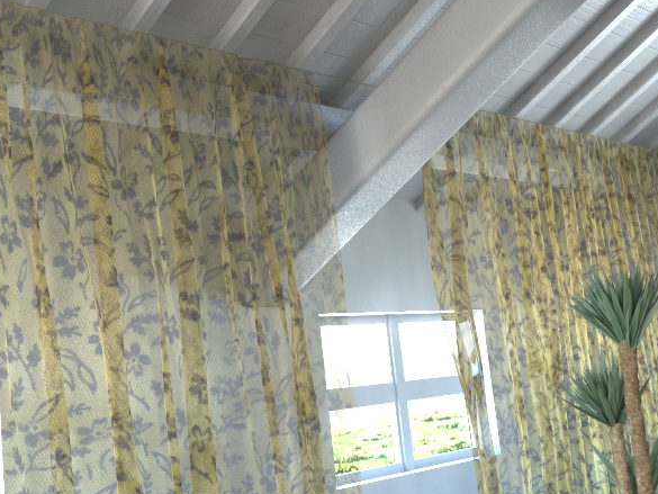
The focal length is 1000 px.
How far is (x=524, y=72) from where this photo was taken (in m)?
5.43

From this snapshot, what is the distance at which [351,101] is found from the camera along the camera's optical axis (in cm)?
485

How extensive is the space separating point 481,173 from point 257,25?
11.8 m

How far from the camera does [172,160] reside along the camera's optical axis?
545 inches

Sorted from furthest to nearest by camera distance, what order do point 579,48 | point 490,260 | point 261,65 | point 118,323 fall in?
point 118,323, point 490,260, point 261,65, point 579,48

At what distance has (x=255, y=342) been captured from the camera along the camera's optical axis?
9.20 meters

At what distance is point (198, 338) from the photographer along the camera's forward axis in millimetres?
12898

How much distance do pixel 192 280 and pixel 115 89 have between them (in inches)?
186

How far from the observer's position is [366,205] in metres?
4.68

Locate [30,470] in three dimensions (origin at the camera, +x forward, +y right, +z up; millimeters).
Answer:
(8177, -2360, -1778)

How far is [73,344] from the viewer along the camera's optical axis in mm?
8637

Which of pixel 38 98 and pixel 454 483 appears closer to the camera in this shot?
pixel 454 483

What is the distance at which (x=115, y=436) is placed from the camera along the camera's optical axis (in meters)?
11.0

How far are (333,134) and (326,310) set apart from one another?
17.3 ft

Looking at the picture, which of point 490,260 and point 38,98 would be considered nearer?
point 38,98

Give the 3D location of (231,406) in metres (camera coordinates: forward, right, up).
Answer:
(9.09, -0.87, -1.43)

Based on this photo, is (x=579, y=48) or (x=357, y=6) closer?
(x=357, y=6)

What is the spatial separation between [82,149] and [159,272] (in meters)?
1.26

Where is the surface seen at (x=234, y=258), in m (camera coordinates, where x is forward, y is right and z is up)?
(9.24, -0.86, -0.10)

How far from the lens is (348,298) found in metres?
5.59

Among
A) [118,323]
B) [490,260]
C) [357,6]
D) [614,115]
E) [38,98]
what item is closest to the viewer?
[357,6]

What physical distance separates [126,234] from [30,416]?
1.74 meters

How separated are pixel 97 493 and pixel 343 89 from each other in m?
4.86
